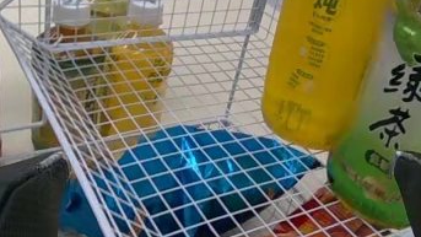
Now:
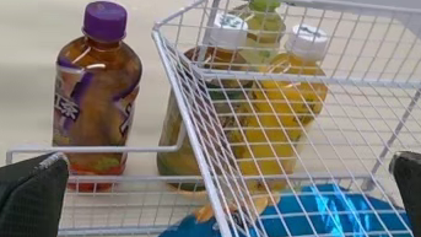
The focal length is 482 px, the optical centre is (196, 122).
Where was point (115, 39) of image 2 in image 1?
out of view
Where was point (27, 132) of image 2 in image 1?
out of view
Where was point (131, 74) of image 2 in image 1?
out of view
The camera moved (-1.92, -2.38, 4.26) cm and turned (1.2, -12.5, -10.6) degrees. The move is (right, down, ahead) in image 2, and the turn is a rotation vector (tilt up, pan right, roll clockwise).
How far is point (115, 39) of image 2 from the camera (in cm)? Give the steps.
Match in image 1: out of view, so can't triangulate
Depth by eye ≈ 33.4 cm
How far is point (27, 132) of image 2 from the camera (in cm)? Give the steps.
Match in image 1: out of view, so can't triangulate
Depth by eye ≈ 43.8 cm
